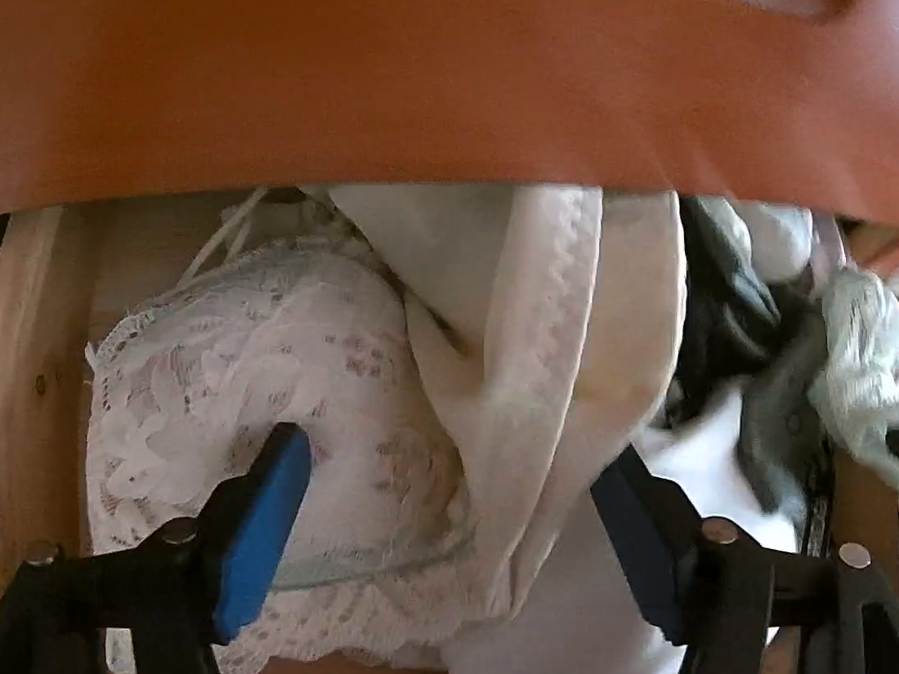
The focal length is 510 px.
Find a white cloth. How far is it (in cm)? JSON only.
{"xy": [543, 303], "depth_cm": 11.5}
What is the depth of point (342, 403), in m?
0.13
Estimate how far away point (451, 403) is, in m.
0.13
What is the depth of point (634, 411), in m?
0.11
